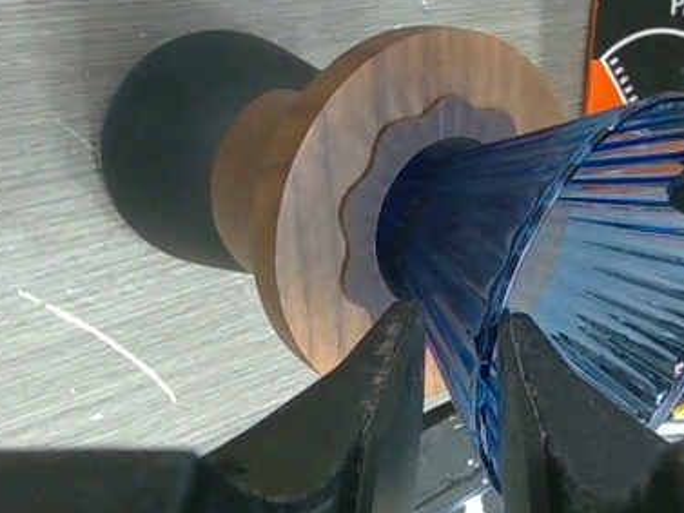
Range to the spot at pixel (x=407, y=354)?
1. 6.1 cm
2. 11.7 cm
2.
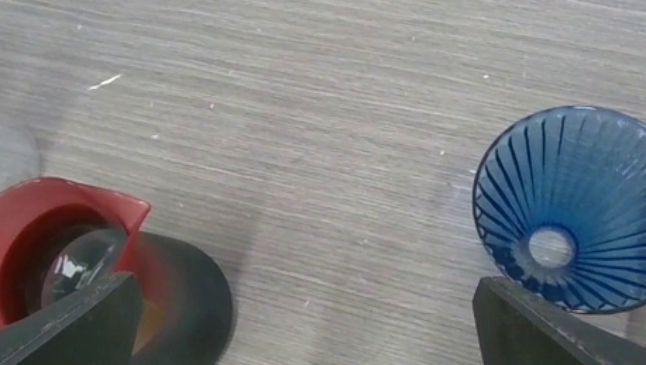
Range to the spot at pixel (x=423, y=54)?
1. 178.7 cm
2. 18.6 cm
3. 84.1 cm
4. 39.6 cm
4.
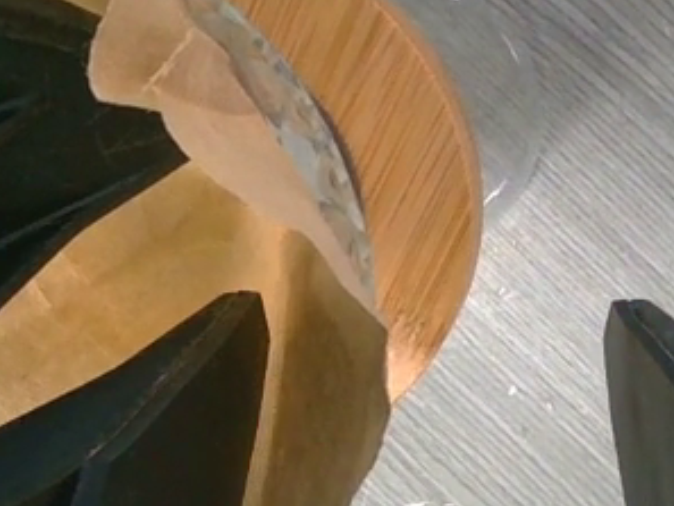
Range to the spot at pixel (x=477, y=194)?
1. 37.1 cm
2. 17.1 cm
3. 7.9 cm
2.
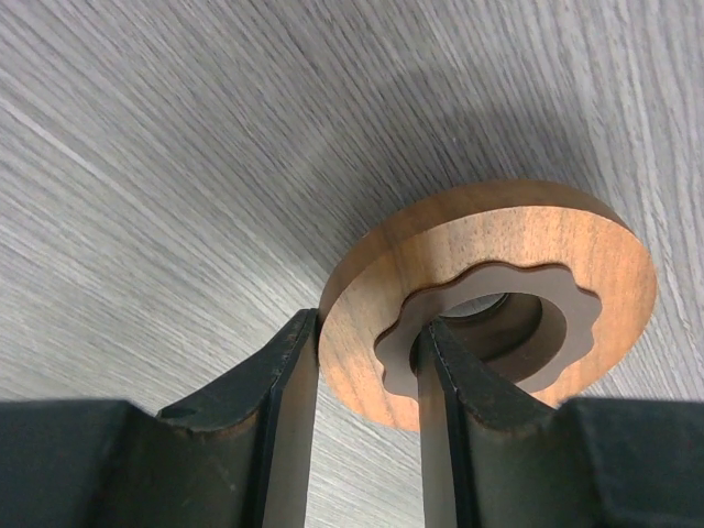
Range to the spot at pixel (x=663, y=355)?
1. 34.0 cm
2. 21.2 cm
2.
